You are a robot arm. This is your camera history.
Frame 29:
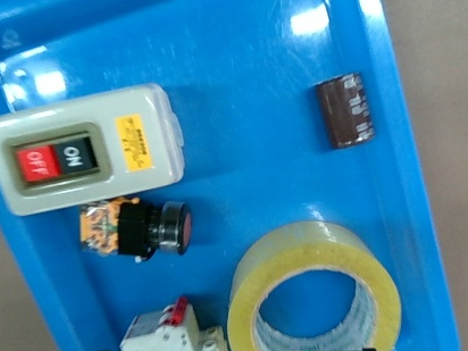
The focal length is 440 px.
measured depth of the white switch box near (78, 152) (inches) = 10
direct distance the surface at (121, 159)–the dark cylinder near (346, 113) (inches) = 5
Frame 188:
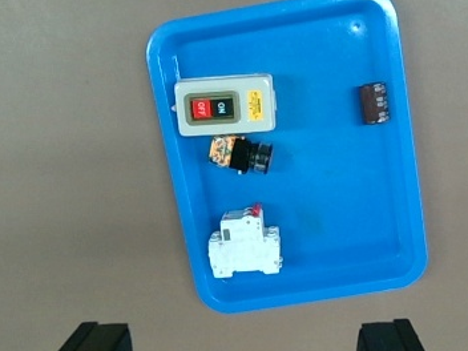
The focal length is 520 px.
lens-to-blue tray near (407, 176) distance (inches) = 21
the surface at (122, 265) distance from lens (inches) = 25
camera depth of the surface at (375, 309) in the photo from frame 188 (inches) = 24
